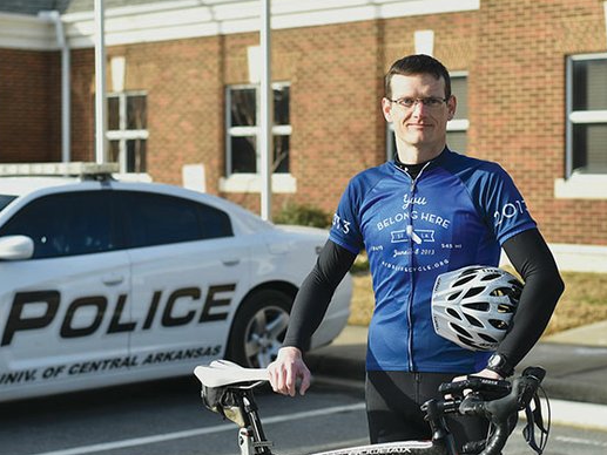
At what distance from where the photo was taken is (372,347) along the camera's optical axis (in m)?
3.84

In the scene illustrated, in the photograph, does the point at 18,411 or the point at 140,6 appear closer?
the point at 18,411

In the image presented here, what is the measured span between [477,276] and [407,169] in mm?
513

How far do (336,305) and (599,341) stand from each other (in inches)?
106

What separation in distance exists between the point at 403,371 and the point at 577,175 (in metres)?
13.1

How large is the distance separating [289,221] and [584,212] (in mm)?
4393

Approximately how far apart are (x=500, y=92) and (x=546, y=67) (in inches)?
27.7

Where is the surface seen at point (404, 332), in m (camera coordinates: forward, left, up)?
(3.74, -0.29, -0.30)

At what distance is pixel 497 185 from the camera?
12.0 feet

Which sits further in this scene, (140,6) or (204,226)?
(140,6)

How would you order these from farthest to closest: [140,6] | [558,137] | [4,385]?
[140,6] → [558,137] → [4,385]

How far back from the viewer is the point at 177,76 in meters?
21.6

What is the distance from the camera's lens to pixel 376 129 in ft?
62.2

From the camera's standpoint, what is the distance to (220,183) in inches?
834

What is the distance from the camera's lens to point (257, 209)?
2077 centimetres

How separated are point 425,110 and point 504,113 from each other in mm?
13322

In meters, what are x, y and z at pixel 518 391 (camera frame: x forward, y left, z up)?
(3.01, -0.49, -0.37)

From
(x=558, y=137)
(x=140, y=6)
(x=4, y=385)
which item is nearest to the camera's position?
(x=4, y=385)

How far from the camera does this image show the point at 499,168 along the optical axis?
12.2 feet

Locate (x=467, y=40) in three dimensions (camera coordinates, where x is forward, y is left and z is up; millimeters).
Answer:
(17864, -2237, 2549)

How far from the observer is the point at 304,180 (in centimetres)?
2003

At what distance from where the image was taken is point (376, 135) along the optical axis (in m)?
19.0

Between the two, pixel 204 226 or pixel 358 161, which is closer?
pixel 204 226
